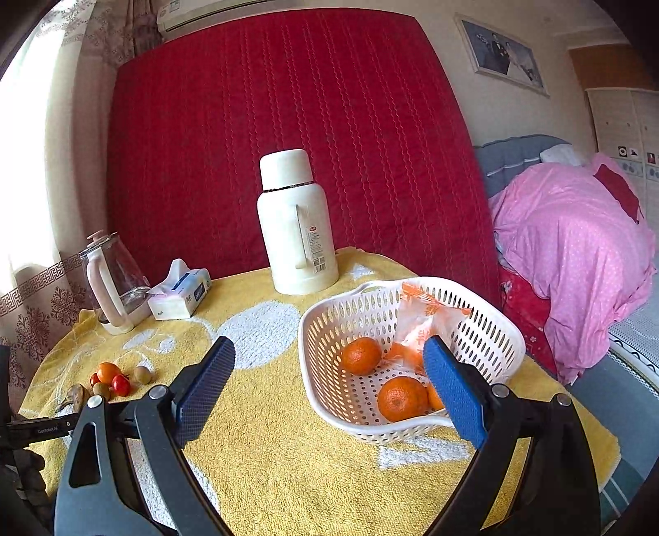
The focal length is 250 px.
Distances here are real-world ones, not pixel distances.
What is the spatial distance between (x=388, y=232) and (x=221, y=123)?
2.677 feet

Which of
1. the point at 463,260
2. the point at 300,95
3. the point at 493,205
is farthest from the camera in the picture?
the point at 493,205

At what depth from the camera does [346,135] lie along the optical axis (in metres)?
0.914

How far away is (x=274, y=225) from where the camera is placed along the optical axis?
1.313ft

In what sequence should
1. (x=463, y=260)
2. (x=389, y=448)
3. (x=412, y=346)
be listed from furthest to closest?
(x=463, y=260), (x=412, y=346), (x=389, y=448)

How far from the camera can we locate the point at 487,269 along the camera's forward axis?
39.47 inches

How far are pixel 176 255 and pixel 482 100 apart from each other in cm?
204.4

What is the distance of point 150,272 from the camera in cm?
90.9

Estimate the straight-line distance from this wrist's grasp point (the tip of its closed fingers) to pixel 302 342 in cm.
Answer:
7.2

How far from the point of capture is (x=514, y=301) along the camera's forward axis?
937 millimetres

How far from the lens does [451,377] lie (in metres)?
0.083

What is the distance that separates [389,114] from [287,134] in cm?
44.4

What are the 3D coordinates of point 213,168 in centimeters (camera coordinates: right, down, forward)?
(-44.7, -40.0, 87.2)

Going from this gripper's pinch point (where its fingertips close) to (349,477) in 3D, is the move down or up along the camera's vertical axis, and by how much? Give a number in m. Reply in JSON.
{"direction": "down", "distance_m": 0.113}

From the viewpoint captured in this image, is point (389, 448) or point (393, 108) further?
point (393, 108)

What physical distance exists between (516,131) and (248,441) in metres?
2.179

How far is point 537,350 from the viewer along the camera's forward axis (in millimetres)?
761

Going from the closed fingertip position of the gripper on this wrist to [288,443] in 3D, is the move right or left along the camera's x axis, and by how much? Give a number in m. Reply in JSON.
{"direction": "left", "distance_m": 0.033}

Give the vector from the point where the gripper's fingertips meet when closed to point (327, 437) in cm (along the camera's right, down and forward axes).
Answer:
(0.0, 10.2, 4.8)

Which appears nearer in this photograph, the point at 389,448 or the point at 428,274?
the point at 389,448

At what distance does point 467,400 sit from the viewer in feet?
0.222

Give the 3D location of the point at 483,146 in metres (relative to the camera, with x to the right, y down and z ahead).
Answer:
(0.953, -0.752, 1.186)

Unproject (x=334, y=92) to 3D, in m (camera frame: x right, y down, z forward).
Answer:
(0.032, -0.756, 0.885)

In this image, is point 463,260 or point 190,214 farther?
point 463,260

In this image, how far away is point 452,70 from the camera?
1.152m

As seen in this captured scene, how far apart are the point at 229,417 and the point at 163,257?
3.064ft

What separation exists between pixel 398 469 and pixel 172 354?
31.7 centimetres
